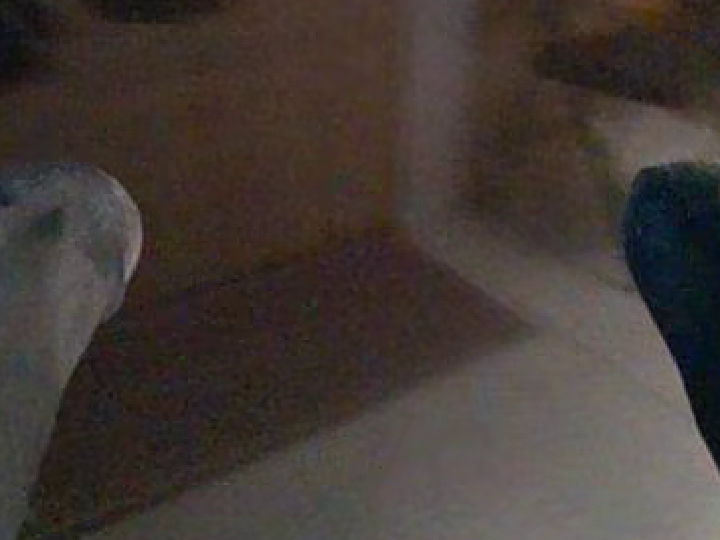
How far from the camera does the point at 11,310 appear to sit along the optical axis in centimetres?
6.9

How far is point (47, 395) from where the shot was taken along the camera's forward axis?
0.263ft

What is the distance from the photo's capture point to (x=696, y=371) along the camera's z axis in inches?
3.60

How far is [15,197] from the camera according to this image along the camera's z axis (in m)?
0.076

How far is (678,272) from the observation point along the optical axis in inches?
3.67

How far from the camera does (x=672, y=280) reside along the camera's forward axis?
95 millimetres

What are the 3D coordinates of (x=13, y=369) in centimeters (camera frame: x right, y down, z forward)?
(-2.9, 0.8, 6.9)

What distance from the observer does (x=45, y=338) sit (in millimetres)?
77

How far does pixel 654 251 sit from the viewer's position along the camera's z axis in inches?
3.93

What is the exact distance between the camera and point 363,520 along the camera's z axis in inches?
37.25
